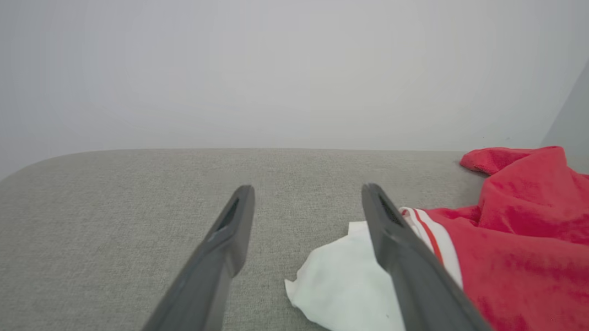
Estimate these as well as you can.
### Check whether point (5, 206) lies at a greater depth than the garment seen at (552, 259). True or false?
True

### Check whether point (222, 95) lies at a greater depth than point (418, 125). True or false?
False

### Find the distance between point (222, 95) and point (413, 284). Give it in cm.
46.0 centimetres

